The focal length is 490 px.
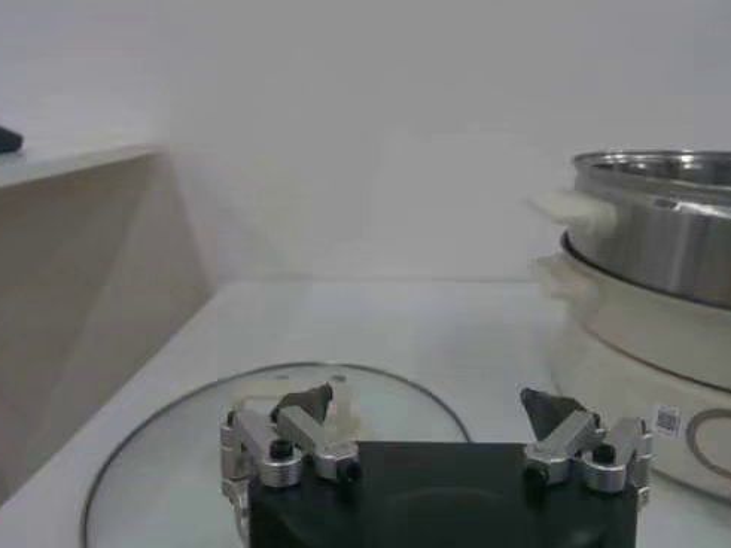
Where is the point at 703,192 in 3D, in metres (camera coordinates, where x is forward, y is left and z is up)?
(0.282, -0.208, 0.050)

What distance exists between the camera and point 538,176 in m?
0.676

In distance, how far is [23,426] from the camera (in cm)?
92.6

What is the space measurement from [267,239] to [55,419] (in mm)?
532

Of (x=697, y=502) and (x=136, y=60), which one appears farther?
(x=136, y=60)

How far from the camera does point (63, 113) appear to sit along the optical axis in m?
0.714

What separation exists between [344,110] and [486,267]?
304 millimetres

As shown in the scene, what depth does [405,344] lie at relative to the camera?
562 millimetres

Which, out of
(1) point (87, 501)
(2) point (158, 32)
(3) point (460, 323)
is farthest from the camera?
(2) point (158, 32)

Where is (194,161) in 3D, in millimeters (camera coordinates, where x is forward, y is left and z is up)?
(719, 241, 159)

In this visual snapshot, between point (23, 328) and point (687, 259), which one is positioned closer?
point (687, 259)

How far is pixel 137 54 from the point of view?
2.211 ft

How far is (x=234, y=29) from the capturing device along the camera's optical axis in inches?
25.56

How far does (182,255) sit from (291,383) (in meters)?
0.373

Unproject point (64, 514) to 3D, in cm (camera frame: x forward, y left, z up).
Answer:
(36.0, 21.0, -16.8)

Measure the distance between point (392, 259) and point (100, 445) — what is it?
0.442m

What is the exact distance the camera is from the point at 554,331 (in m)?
0.574

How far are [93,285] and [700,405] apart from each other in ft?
2.705

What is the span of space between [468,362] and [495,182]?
0.289 metres

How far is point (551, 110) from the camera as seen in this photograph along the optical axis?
0.644m

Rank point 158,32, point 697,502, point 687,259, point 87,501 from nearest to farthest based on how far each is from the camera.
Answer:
point 687,259, point 697,502, point 87,501, point 158,32

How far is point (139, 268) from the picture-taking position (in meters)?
0.790

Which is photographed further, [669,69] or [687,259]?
[669,69]
